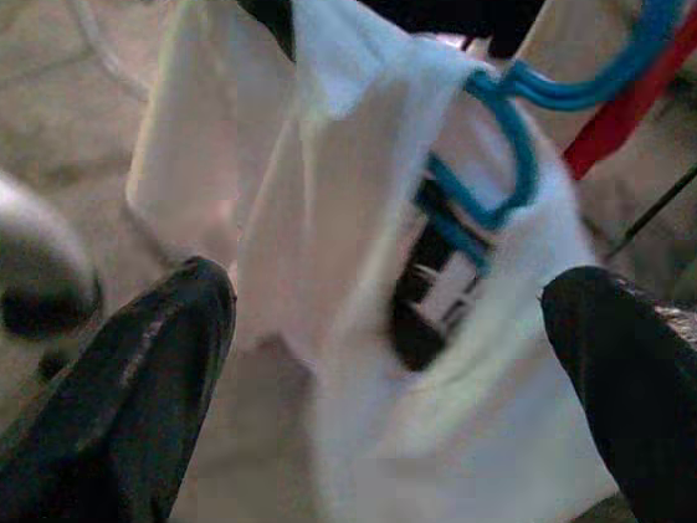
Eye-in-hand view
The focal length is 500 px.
What is the depth value of the spot at (173, 333) (cm)? 7.3 centimeters
What is the depth value of the spot at (152, 271) (cm)? 89.6 centimeters
What is the depth value of the spot at (618, 471) (cm)? 7.8 centimeters
What is the depth value of the spot at (606, 290) (cm)? 8.3 centimeters
What is the depth value of the spot at (661, 522) (cm)? 6.9 centimeters
What is the depth value of the spot at (168, 475) (cm)? 7.2 centimeters
